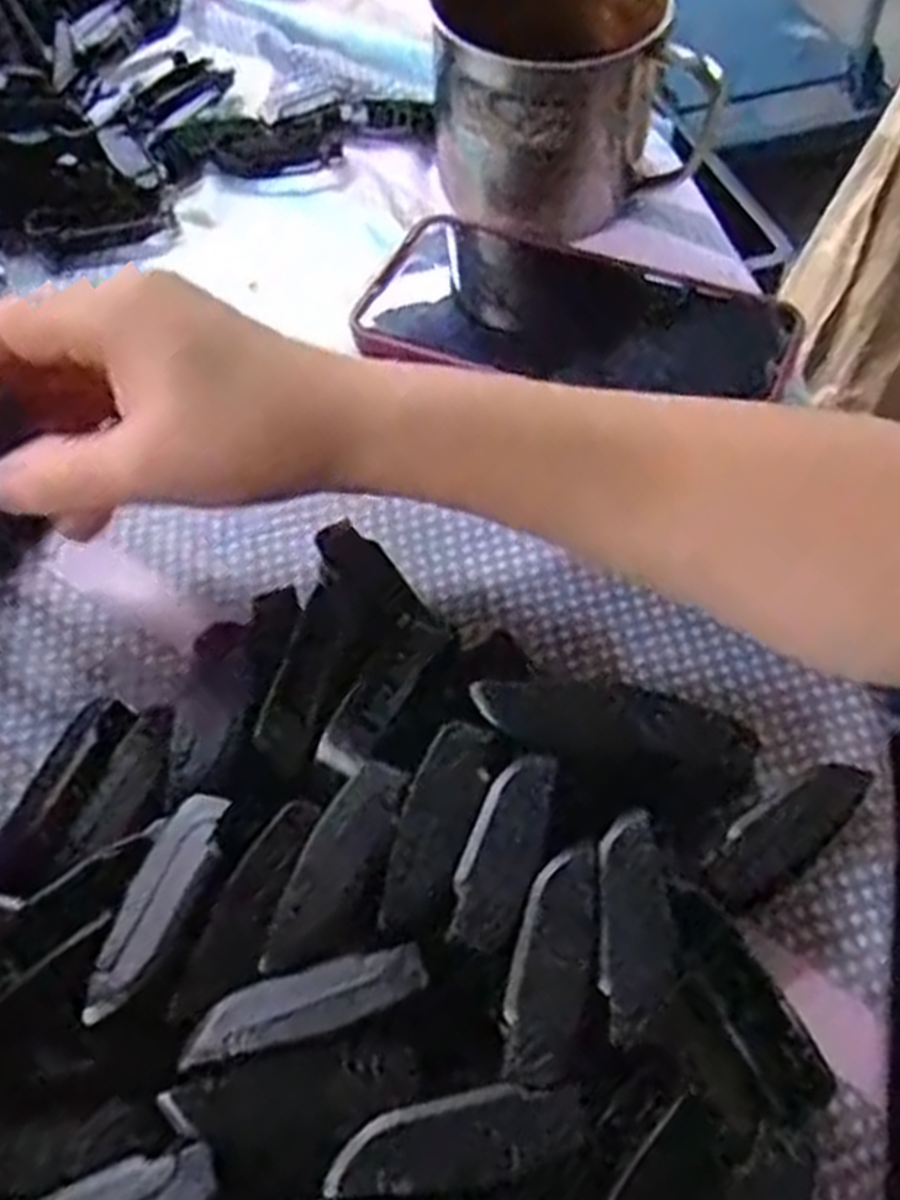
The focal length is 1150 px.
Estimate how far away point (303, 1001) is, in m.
0.254
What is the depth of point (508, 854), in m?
0.278
